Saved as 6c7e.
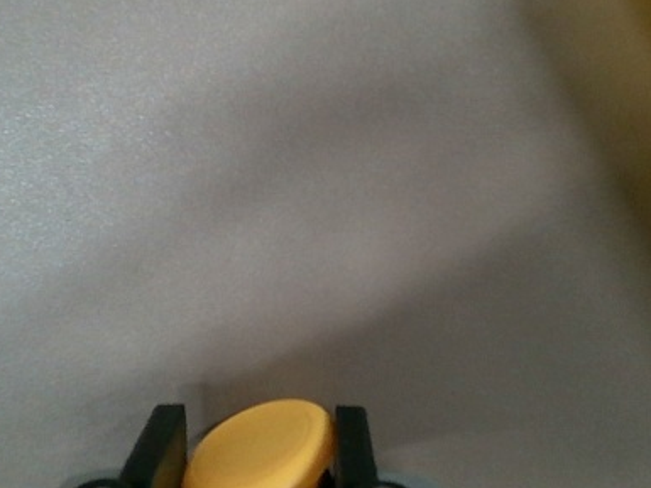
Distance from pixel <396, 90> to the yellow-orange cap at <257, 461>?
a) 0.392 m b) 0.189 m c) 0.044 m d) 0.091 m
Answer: d
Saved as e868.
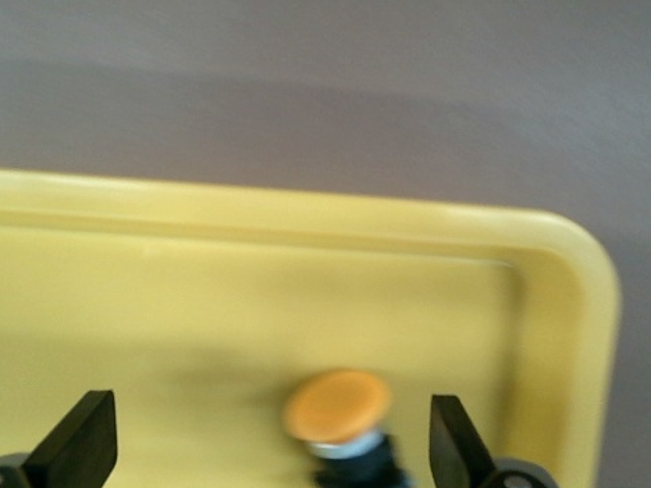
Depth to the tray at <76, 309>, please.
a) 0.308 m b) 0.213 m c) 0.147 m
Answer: b
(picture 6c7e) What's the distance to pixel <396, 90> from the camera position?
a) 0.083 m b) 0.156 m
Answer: b
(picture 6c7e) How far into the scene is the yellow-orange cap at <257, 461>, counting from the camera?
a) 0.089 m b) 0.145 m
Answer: b
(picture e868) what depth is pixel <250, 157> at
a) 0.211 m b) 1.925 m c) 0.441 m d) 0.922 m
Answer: a
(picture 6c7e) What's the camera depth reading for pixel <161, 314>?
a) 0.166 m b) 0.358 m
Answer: a
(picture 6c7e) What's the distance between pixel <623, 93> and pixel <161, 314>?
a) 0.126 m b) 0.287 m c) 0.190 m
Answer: a
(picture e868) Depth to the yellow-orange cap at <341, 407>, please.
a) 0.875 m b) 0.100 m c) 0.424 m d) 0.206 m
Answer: d
